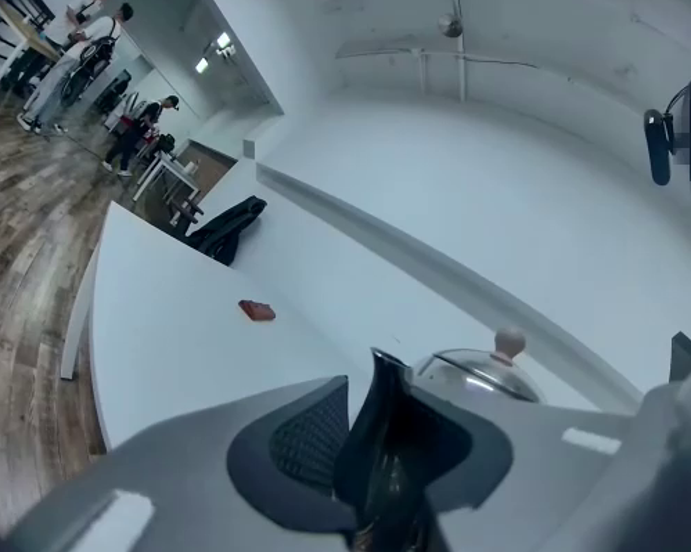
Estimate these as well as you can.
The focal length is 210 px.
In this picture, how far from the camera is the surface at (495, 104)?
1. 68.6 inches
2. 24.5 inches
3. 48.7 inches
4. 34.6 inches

3

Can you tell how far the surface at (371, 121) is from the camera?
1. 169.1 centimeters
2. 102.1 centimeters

1

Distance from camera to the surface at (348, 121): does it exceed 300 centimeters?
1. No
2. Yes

1

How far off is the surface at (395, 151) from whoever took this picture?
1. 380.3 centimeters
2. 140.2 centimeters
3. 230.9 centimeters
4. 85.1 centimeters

2

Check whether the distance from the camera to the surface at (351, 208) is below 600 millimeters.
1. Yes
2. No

2

